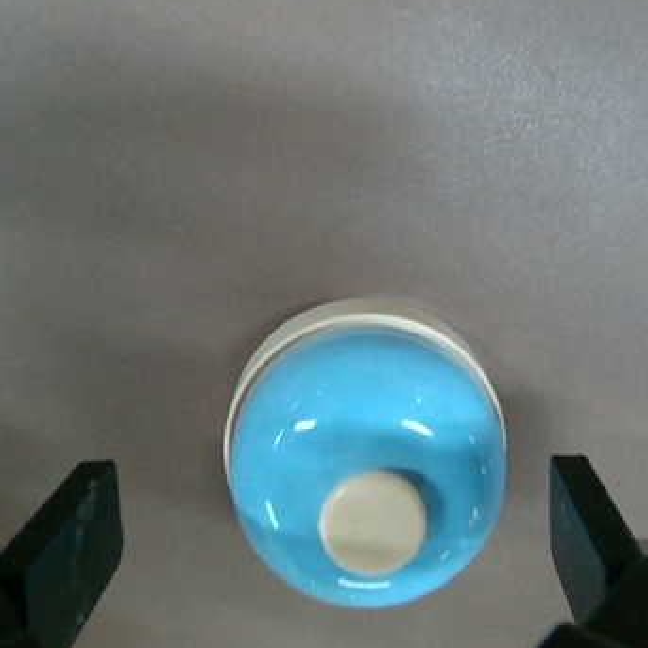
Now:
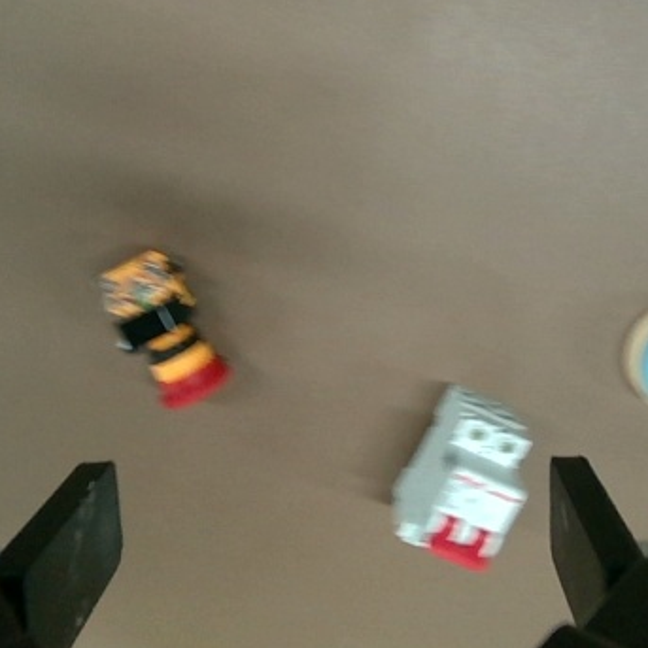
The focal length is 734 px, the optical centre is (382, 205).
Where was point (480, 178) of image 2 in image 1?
[539, 346]
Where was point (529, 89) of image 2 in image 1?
[638, 148]
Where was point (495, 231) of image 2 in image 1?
hidden
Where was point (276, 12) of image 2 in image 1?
[67, 3]
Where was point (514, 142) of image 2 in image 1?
[610, 265]
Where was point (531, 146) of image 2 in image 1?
[647, 271]
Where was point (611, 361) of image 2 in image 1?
out of view
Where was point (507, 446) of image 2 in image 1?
out of view
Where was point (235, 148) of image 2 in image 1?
out of view
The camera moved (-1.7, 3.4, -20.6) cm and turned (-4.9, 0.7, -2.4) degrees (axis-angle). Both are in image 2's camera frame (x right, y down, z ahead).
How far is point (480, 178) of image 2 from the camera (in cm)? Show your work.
Match in image 1: (539, 346)
Lens distortion: small
Without the rotation = (539, 346) rotated by (4.9, -0.7, 2.4) degrees = (523, 288)
Disparity in y = 288 - 178 = 110 px
Pixels from centre = 288 - 205 = 83 px
Depth = (focal length * move down - pixels from centre * move ahead) / disparity = (734 * 3.4 - 83 * (-20.6)) / 110 = (2495.6 - (-1709.8)) / 110 = 4205.4 / 110 = 38.2 cm
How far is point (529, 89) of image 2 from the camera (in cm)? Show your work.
Match in image 1: (638, 148)
Lens distortion: small
Without the rotation = (638, 148) rotated by (4.9, -0.7, 2.4) degrees = (634, 95)
Disparity in x = 634 - 529 = 105 px
Pixels from centre = 634 - 382 = 252 px
Depth = (focal length * move right - pixels from centre * move ahead) / disparity = (734 * (-1.7) - 252 * (-20.6)) / 105 = (-1247.8 - (-5191.2)) / 105 = 3943.4 / 105 = 37.6 cm
